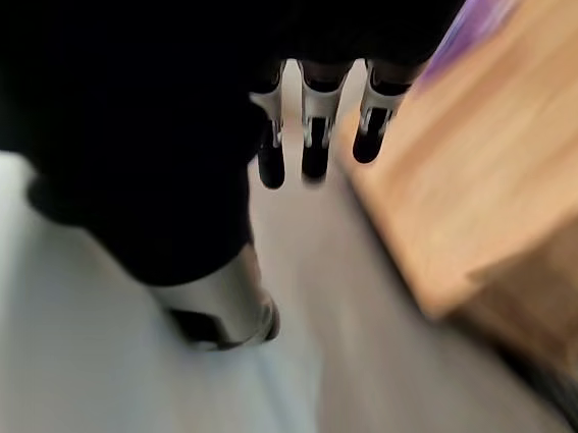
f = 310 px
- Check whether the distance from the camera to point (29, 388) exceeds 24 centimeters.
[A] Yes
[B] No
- [B] No
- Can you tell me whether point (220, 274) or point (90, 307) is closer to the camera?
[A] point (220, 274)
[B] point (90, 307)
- [A] point (220, 274)
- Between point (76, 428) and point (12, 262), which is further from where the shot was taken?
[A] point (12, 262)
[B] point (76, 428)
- [A] point (12, 262)
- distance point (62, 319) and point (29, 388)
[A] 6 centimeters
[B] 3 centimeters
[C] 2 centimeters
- [B] 3 centimeters
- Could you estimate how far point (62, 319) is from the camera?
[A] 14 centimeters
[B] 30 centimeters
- [A] 14 centimeters
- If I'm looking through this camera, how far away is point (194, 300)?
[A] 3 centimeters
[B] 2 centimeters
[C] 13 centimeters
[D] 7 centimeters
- [C] 13 centimeters
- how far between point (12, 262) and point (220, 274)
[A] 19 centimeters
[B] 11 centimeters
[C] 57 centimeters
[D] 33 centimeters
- [B] 11 centimeters
